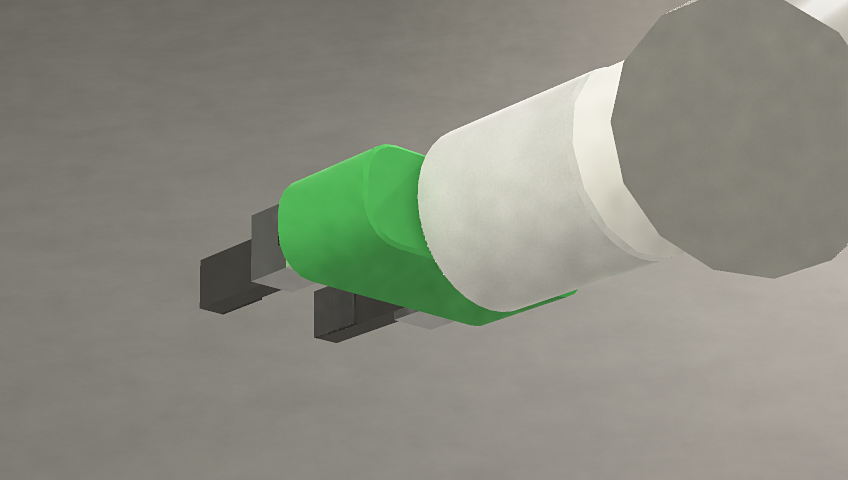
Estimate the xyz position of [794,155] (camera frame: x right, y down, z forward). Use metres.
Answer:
(0.114, -0.026, 0.669)

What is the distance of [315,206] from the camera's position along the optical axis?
0.798m

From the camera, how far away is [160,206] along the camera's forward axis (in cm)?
185.7

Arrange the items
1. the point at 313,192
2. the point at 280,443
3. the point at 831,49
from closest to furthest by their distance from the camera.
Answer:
the point at 831,49, the point at 313,192, the point at 280,443

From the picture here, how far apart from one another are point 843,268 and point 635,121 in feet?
3.224

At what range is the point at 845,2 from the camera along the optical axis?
673 millimetres

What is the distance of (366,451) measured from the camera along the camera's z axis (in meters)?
1.355

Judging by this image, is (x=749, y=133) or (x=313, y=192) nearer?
(x=749, y=133)

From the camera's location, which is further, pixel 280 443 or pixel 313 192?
pixel 280 443

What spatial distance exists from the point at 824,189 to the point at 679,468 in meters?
0.665

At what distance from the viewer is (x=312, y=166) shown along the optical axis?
1.953 metres

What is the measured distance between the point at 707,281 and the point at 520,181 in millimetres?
890

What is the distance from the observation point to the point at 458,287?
79.2 cm

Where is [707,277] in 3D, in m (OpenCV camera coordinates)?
(0.212, 0.028, 1.635)

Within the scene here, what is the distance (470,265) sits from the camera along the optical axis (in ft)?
2.565

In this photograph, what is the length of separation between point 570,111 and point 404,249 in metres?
0.084

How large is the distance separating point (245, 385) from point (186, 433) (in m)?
0.084

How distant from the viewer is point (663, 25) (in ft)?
2.225

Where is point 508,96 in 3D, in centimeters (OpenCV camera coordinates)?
(8.4, -14.2, 215.9)

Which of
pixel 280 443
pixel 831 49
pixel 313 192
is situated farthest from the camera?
pixel 280 443

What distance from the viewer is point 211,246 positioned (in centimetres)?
174.9

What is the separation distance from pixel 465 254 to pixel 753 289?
85.7cm
